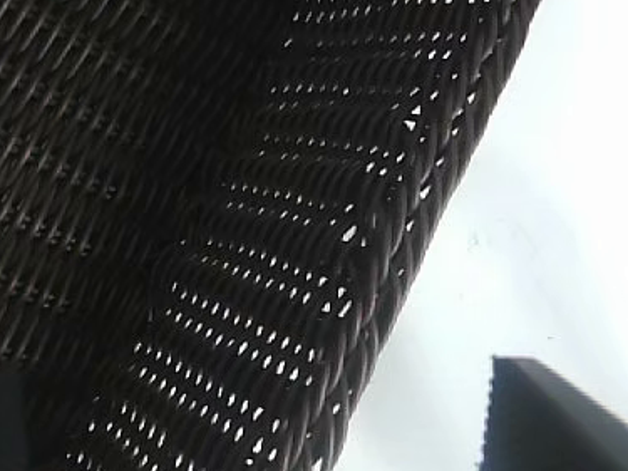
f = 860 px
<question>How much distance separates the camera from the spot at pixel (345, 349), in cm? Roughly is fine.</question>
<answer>23 centimeters</answer>
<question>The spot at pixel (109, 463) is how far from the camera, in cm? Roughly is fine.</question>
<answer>27 centimeters</answer>
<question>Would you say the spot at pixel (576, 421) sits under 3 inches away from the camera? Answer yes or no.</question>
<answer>no</answer>
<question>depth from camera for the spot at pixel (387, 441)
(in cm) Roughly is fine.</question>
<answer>36 centimeters</answer>
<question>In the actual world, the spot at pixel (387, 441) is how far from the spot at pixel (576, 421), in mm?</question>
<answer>270 millimeters</answer>
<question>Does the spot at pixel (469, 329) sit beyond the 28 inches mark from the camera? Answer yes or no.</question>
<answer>no</answer>
